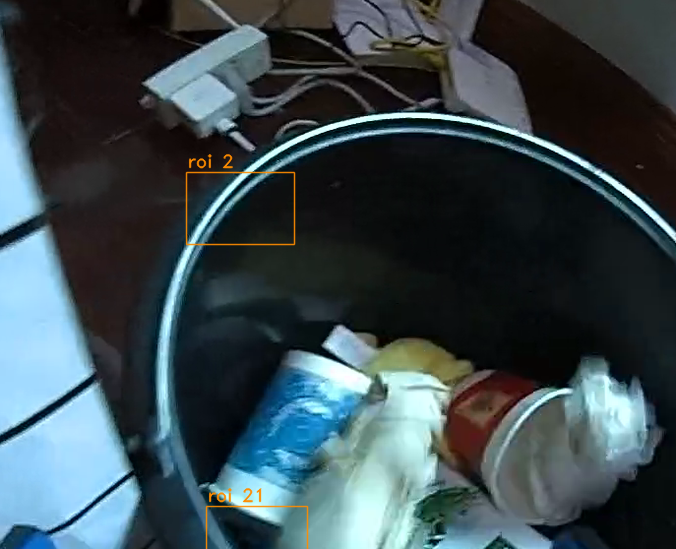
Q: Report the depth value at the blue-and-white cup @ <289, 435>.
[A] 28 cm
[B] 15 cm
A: [A]
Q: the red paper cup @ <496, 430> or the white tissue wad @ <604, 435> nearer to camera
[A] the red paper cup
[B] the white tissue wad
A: [B]
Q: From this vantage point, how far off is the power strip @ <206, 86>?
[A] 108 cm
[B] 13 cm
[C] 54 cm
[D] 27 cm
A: [C]
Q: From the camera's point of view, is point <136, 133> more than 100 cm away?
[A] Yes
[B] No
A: [B]
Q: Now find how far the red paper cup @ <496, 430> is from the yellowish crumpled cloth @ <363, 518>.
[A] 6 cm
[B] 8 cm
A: [B]
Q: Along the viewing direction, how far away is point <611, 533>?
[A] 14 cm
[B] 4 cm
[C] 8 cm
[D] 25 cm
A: [D]
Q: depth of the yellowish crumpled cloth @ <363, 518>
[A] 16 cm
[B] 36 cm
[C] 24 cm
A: [C]
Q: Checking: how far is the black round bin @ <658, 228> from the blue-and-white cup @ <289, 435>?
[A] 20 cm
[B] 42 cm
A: [A]
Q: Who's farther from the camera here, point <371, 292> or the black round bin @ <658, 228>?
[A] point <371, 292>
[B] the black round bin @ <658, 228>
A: [A]
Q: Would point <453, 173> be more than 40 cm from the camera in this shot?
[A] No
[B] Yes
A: [A]
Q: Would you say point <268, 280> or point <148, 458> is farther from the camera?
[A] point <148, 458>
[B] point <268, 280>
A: [B]
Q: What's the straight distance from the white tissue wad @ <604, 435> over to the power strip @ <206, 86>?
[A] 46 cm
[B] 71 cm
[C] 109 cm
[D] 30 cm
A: [A]
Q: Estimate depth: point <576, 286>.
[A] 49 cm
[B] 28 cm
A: [B]
